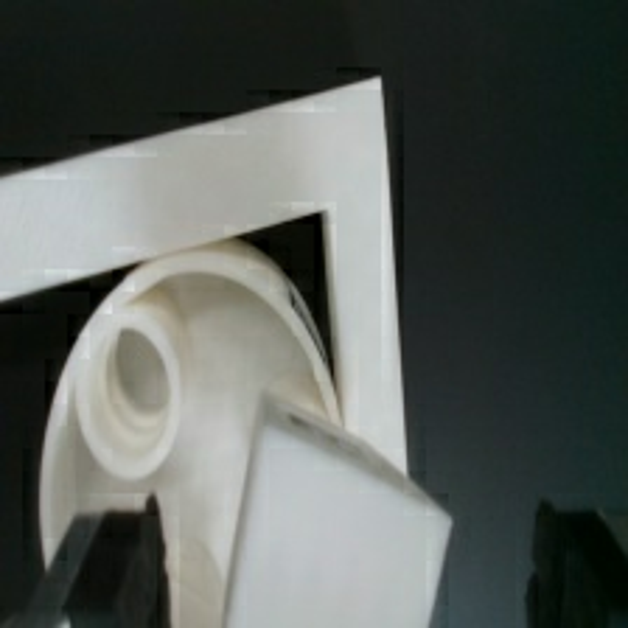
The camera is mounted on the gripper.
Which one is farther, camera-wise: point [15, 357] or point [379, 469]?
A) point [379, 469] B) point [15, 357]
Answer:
B)
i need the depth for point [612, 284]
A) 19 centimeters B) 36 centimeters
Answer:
A)
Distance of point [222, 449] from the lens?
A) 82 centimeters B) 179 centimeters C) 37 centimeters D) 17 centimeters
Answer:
D)
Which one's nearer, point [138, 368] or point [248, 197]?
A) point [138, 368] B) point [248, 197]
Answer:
B)
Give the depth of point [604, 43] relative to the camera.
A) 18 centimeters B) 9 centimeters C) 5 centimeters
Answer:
A)
